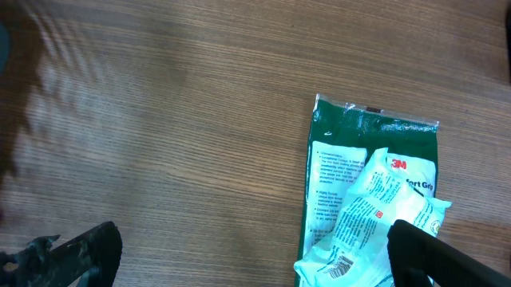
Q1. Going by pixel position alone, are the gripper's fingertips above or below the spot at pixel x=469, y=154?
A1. below

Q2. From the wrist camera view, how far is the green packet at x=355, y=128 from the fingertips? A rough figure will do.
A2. 0.19 m

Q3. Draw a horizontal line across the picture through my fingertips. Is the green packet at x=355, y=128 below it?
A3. no

